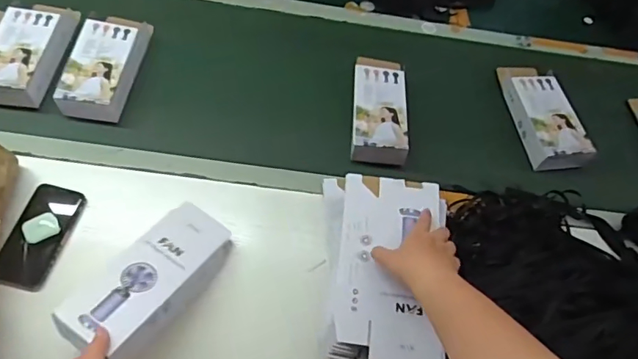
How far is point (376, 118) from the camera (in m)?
0.871
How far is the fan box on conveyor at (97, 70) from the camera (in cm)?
88.6
